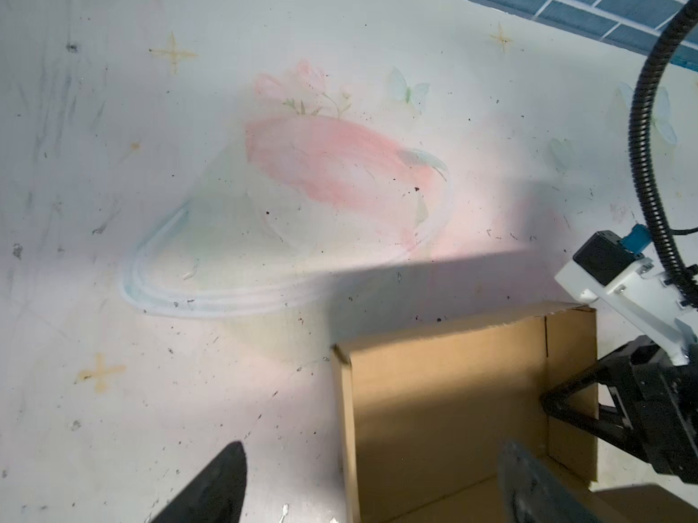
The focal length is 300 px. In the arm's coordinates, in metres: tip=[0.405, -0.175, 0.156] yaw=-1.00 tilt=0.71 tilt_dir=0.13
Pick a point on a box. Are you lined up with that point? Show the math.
Box: pixel (444, 404)
Spot straight below the gripper: (299, 381)
Offset right in the picture ≈ 0.114 m
Offset up in the picture ≈ -0.021 m
Picture right, in the arm's axes = (cos(yaw), sin(yaw)) = (cos(-1.00), sin(-1.00)) = (0.540, -0.841)
Picture up, in the arm's axes = (-sin(yaw), cos(yaw)) = (0.841, 0.540)
Move = offset right × picture right + offset up × picture up = 0.114 × (0.540, -0.841) + (-0.021) × (0.841, 0.540) = (0.044, -0.107) m
New position = tip + move = (0.405, -0.175) + (0.044, -0.107) = (0.449, -0.282) m
Length of the move = √(0.044² + (-0.107)²) = 0.116 m
Lined up (within 0.02 m)? 0.116 ≥ 0.02, so no
